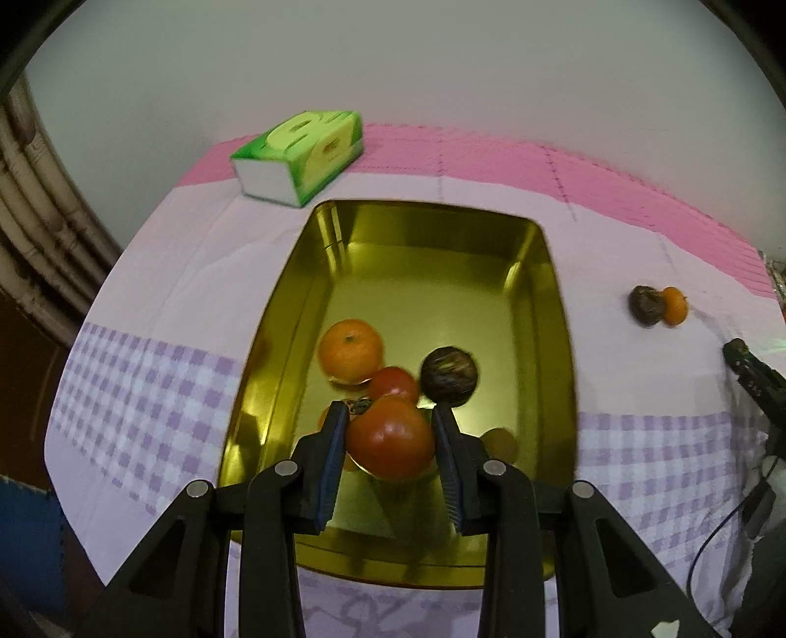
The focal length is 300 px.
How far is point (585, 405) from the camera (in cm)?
18.0
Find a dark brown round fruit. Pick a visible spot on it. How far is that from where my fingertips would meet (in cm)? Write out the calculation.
Where the fingertips would meet: at (390, 412), depth ≈ 13.1 cm
Dark brown round fruit: at (450, 376), depth ≈ 17.2 cm
Forward = object depth − fingertip depth = 17.2 − 13.1 = 4.1 cm
Right of the fingertips ≈ 3.4 cm
Down from the fingertips ≈ -1.0 cm
Distance = √(forward² + right² + down²) = √(4.1² + 3.4² + (-1.0)²) = 5.4 cm
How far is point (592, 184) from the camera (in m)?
0.31
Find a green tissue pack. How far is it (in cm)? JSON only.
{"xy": [300, 155], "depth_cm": 24.6}
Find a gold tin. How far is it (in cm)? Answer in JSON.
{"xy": [560, 314], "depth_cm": 16.1}
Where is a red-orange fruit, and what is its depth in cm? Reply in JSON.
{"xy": [393, 439], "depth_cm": 10.2}
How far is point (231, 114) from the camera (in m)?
0.37
